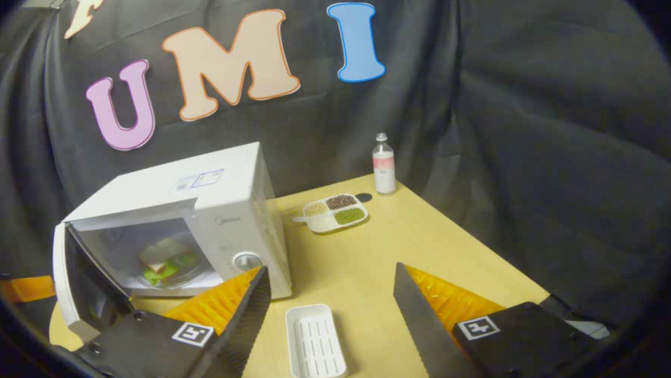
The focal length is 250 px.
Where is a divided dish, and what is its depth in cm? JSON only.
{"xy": [334, 212], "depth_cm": 63.3}
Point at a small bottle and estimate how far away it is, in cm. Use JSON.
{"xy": [383, 165], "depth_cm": 65.0}
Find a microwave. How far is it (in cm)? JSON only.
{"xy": [182, 216], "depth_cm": 30.4}
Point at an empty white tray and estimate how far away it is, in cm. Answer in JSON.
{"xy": [316, 341], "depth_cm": 28.2}
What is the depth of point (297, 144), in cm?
72.5
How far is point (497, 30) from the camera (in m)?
0.519
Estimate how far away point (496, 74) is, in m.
0.608
